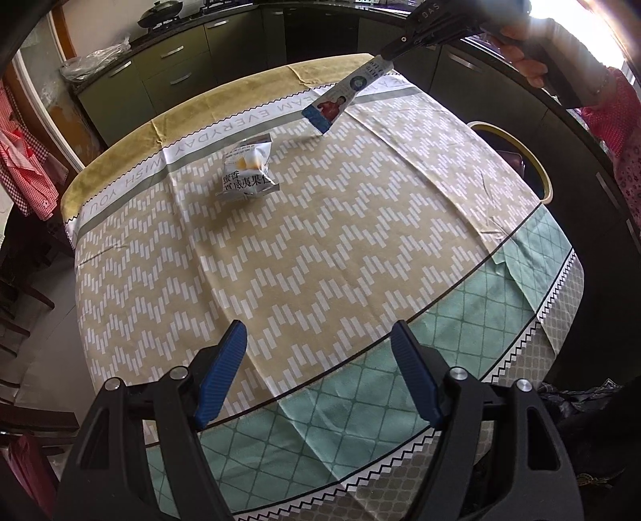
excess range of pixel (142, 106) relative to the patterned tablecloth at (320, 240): 80.5 centimeters
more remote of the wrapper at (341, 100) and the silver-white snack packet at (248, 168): the wrapper
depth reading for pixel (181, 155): 26.3 centimeters
